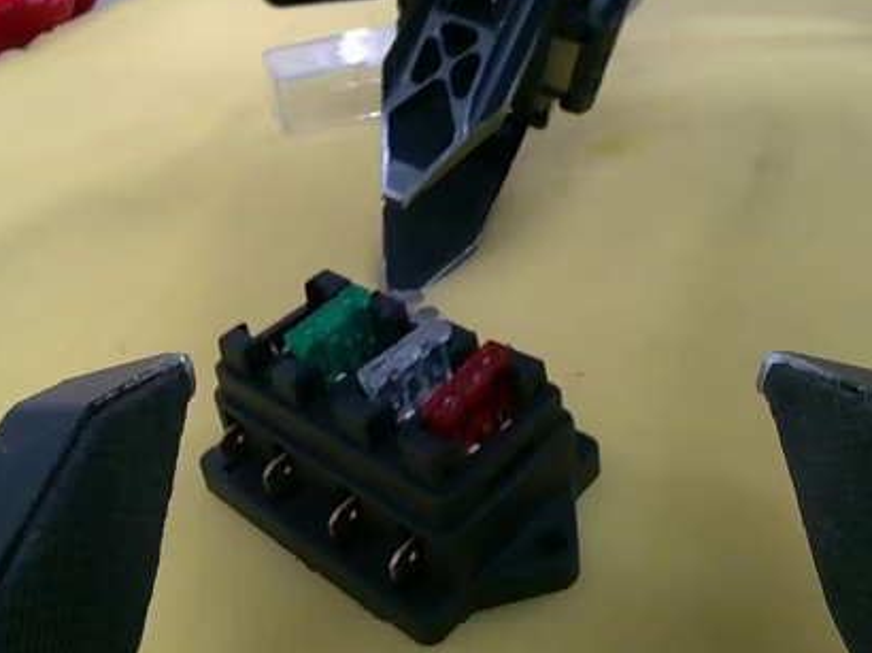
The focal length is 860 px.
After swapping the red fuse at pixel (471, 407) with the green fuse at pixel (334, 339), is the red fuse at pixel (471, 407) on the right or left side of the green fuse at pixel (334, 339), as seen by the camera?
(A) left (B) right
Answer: (A) left
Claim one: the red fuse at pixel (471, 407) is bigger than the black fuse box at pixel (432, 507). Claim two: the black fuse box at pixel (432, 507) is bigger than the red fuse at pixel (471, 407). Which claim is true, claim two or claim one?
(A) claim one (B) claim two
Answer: (B) claim two
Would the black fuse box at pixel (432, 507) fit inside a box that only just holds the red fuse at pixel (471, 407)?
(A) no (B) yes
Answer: (A) no
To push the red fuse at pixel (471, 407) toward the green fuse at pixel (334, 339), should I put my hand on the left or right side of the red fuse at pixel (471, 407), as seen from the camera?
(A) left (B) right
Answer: (B) right
